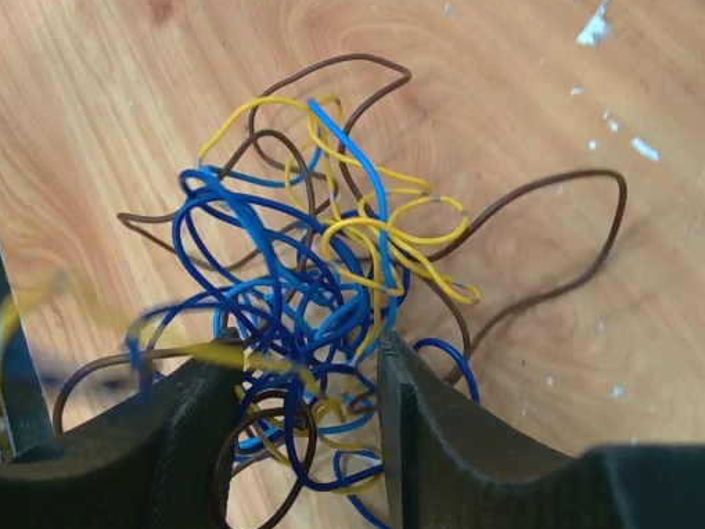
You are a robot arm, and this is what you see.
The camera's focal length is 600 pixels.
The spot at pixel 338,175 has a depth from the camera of 7.7 inches.
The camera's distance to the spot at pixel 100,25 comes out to 10.4 inches.
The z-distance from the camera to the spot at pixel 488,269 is 6.7 inches.
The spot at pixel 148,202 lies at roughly 8.8 inches from the camera.
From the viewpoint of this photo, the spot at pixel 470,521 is 2.0 inches away.
